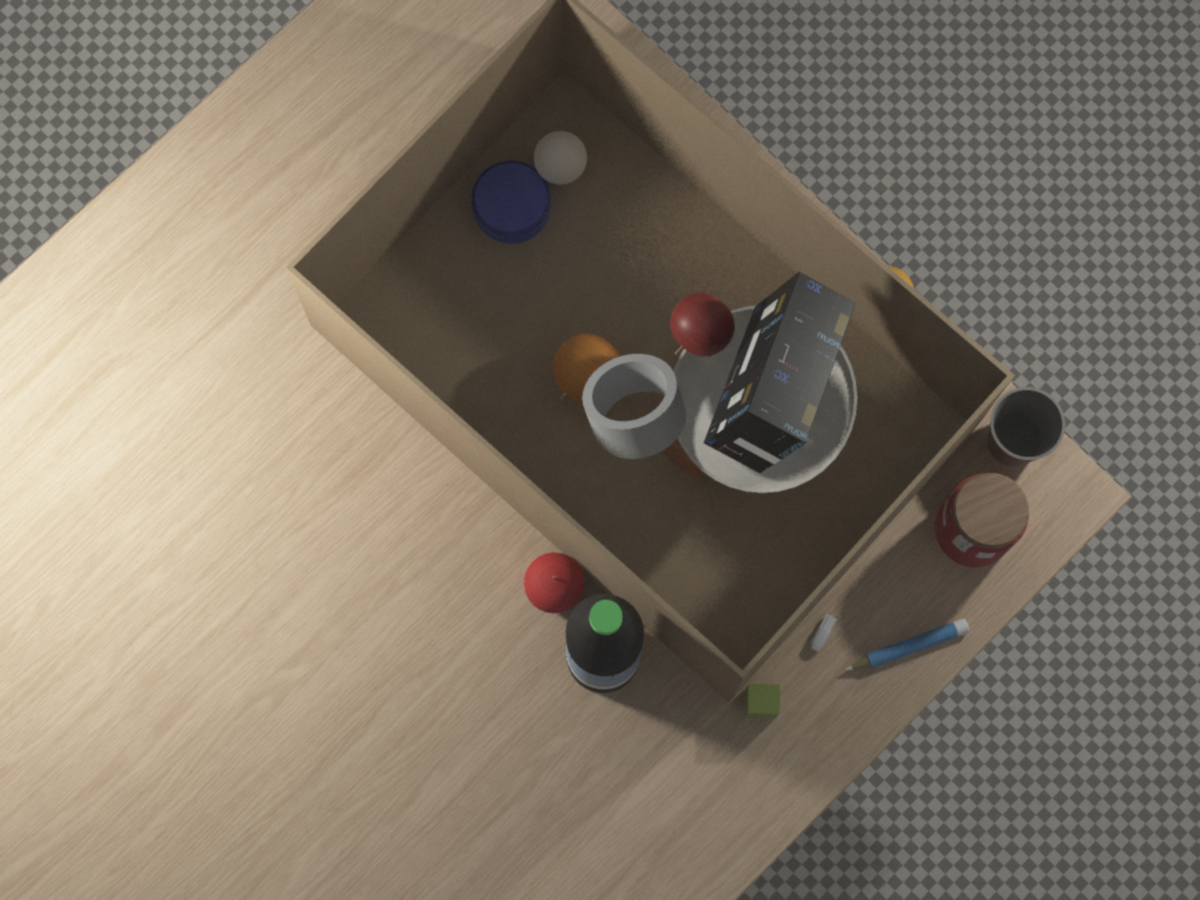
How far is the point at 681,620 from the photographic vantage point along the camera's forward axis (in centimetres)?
226.1

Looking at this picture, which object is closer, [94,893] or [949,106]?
[94,893]

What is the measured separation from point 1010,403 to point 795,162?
35.39 inches

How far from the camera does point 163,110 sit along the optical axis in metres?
3.300

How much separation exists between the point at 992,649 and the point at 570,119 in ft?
3.291

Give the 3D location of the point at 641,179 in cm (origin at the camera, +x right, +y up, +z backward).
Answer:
(4.5, 29.4, -258.0)

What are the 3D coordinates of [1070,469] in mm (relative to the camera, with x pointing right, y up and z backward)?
(499, -21, -2519)

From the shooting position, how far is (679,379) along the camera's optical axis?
2405mm

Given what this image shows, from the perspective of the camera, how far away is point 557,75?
8.529ft

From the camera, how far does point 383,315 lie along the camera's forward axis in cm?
254.6

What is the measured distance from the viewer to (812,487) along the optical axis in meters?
2.510

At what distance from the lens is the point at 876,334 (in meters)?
2.522

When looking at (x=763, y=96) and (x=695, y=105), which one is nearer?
(x=695, y=105)

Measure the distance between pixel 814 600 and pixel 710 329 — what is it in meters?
0.284

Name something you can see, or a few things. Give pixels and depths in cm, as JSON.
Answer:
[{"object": "ball", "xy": [560, 157], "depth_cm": 250.9}]

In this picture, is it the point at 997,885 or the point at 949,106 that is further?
the point at 949,106

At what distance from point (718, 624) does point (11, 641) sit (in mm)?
737

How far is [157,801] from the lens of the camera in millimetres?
2439
